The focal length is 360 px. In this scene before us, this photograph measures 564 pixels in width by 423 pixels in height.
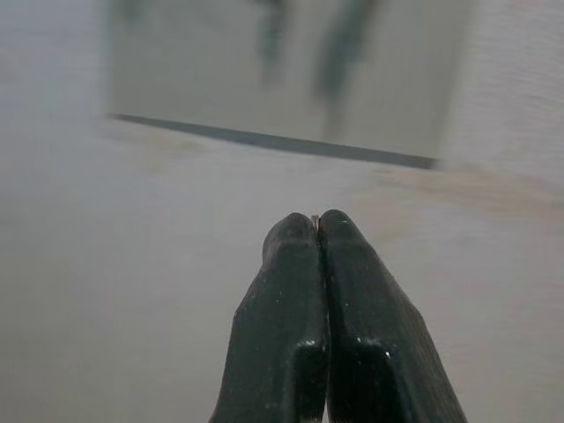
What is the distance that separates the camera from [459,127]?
258mm

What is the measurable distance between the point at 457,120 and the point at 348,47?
0.315 feet

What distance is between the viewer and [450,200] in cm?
27.9

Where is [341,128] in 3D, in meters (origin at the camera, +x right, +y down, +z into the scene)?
(0.048, -0.064, 0.290)

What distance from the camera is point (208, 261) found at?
396mm

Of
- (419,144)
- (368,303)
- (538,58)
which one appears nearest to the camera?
(368,303)

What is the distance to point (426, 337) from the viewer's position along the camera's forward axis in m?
0.062

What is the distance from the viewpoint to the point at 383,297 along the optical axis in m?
0.064

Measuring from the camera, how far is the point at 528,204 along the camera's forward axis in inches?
10.21

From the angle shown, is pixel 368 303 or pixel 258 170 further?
pixel 258 170

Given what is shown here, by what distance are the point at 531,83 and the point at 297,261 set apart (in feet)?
0.806

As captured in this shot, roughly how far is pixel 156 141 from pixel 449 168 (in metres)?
0.274

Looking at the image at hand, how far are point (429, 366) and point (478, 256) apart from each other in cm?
26.5

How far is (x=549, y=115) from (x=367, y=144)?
121mm

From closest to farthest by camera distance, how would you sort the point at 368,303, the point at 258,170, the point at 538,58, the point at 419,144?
1. the point at 368,303
2. the point at 538,58
3. the point at 419,144
4. the point at 258,170

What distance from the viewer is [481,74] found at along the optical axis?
242 mm

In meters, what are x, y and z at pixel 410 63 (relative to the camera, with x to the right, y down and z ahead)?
(0.091, -0.103, 0.255)

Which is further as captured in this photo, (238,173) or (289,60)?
(238,173)

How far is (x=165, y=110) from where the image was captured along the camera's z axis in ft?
1.138

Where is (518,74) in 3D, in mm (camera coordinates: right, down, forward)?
(155, -87, 234)

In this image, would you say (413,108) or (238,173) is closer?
(413,108)

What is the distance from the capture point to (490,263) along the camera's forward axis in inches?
11.19

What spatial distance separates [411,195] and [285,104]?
0.128m
